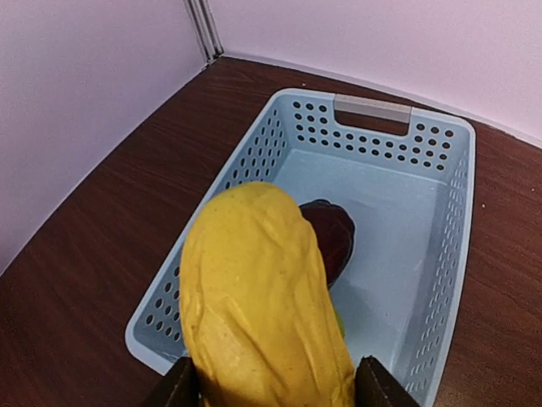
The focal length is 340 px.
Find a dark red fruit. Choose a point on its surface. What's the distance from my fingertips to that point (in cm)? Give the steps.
Where the fingertips would meet: at (279, 377), depth ≈ 9.2 cm
Dark red fruit: at (330, 233), depth ≈ 26.2 cm
Forward = object depth - fingertip depth = 26.2 - 9.2 = 17.0 cm
Right of the fingertips ≈ 4.2 cm
Down from the fingertips ≈ -2.5 cm
Total distance = √(forward² + right² + down²) = √(17.0² + 4.2² + (-2.5)²) = 17.7 cm
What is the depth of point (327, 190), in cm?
36.6
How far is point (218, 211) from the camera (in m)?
0.094
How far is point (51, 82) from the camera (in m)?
0.401
